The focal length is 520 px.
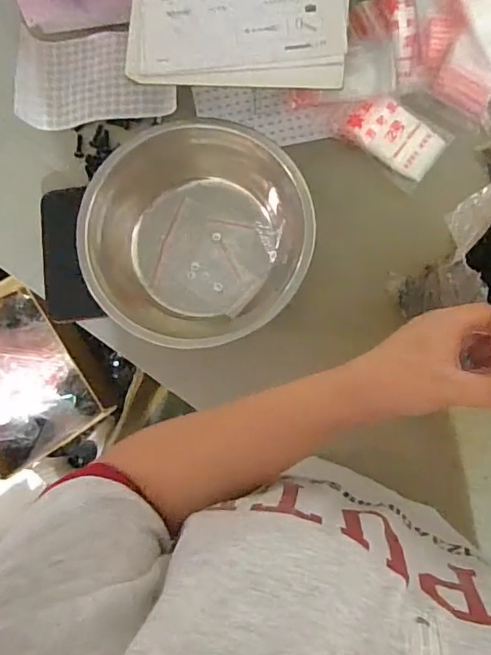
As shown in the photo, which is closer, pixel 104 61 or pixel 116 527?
pixel 116 527

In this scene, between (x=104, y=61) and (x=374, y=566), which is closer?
(x=374, y=566)

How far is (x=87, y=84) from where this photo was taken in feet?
2.182

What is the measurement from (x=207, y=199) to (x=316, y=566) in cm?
46.9

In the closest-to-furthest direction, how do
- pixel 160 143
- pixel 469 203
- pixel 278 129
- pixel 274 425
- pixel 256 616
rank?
pixel 256 616
pixel 274 425
pixel 469 203
pixel 160 143
pixel 278 129

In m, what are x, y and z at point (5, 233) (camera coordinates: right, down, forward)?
(-0.320, -0.125, 0.688)

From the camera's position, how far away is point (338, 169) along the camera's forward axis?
0.626 meters

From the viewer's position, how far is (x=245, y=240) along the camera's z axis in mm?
622

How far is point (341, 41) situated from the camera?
52.9cm

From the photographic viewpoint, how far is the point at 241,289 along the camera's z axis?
0.612 metres

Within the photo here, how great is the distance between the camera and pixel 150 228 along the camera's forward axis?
632 millimetres

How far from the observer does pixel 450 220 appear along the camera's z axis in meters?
0.427

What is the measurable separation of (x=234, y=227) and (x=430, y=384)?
13.85 inches

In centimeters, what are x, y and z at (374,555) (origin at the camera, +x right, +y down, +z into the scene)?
(7.4, 13.0, 29.5)

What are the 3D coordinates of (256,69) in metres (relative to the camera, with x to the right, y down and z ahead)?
(0.012, -0.273, 0.546)

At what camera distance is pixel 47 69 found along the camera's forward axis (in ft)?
2.186

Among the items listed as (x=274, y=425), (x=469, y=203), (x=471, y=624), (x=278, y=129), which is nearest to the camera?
(x=471, y=624)

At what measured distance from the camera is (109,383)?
1012 millimetres

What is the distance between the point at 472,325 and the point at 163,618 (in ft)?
0.888

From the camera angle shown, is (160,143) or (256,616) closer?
(256,616)

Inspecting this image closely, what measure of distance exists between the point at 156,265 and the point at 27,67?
11.93 inches

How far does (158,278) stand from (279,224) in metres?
0.159

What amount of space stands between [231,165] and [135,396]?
1.940ft
